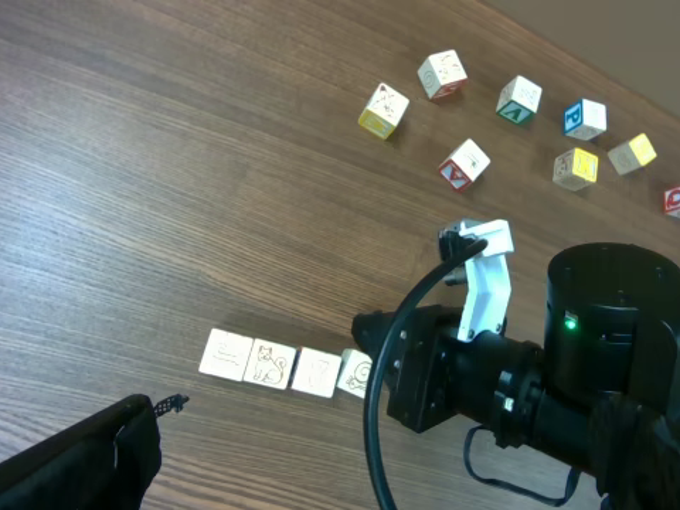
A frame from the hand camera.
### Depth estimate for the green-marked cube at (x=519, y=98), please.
444 millimetres

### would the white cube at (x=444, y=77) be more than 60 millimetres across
No

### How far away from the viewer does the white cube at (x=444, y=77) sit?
417 millimetres

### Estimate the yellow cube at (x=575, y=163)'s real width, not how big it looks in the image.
40 millimetres

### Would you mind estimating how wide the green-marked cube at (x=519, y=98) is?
37 millimetres

